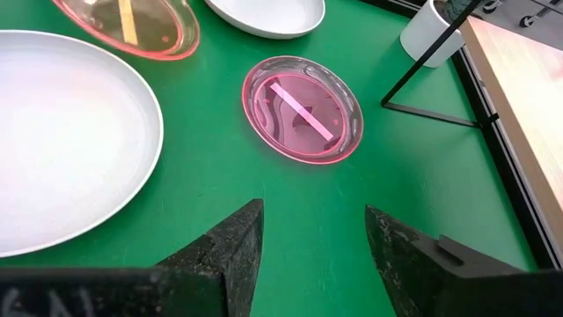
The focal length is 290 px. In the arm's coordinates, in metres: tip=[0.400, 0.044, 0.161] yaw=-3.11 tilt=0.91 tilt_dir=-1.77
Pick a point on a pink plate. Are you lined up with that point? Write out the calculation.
Pink plate: at (300, 102)
Going straight down, the gripper lands at: (241, 271)
Gap right in the image ≈ 0.058 m
Gap up in the image ≈ 0.198 m
Image right, in the arm's axes = (cos(yaw), sin(yaw)) = (cos(-3.11), sin(-3.11)) = (-1.000, -0.032)
Image up, in the arm's axes = (-sin(yaw), cos(yaw)) = (0.032, -1.000)
Move = gap right * image right + gap up * image up = 0.058 * (-1.000, -0.032) + 0.198 * (0.032, -1.000) = (-0.052, -0.200) m
New position = tip + move = (0.400, 0.044) + (-0.052, -0.200) = (0.348, -0.156) m
Length of the move = sqrt((-0.052)^2 + (-0.200)^2) = 0.207 m
Lined up (within 0.02 m)? 0.207 >= 0.02, so no
